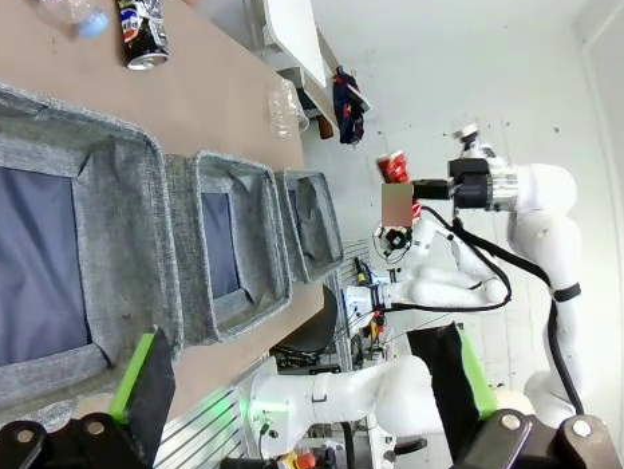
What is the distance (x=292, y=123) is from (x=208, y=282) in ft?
2.527

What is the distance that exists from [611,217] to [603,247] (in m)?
0.240

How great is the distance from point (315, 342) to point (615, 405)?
3.199 metres

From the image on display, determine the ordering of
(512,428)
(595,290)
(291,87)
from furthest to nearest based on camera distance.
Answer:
(595,290) → (291,87) → (512,428)

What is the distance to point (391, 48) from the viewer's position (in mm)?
3719

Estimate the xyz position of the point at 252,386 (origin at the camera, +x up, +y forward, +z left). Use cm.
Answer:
(-34.6, 105.7, 13.1)

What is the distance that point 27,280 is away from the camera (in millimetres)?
353

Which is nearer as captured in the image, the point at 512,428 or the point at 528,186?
the point at 512,428

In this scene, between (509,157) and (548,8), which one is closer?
(548,8)

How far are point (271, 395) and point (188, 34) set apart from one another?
765 millimetres

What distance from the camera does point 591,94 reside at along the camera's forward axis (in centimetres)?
332.5

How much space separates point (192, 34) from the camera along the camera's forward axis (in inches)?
28.34

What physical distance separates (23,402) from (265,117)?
0.802 meters

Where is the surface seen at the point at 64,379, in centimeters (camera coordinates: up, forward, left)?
(-12.9, 37.1, 21.3)

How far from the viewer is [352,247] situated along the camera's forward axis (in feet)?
8.880

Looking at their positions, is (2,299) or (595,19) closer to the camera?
(2,299)

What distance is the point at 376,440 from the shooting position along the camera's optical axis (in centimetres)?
214.7

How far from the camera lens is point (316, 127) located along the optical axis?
3.992 metres

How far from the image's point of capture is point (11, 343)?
325mm

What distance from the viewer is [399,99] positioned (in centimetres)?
378.6

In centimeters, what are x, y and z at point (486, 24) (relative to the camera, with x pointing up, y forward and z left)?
(158.0, 330.9, -136.1)

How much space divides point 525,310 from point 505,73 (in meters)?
1.877

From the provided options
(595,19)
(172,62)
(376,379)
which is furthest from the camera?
(595,19)
